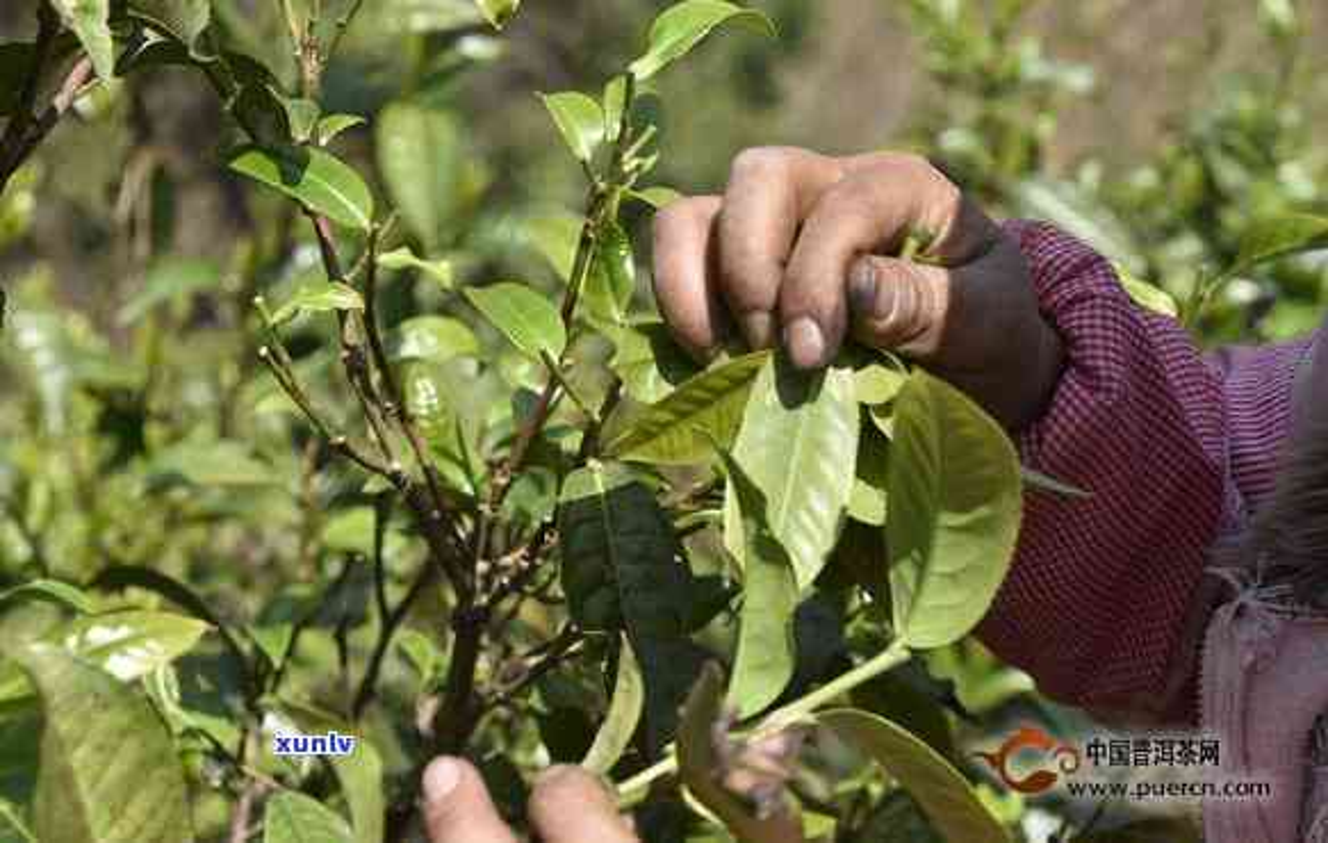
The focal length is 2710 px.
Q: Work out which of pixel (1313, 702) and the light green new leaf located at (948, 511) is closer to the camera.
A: The light green new leaf located at (948, 511)
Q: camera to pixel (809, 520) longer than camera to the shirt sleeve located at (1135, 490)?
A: No
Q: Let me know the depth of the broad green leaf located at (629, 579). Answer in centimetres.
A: 73.6 cm
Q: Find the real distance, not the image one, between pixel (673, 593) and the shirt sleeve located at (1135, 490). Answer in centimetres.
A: 18.0 cm
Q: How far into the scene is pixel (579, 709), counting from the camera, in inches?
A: 32.1 in
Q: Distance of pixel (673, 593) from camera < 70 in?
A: Yes
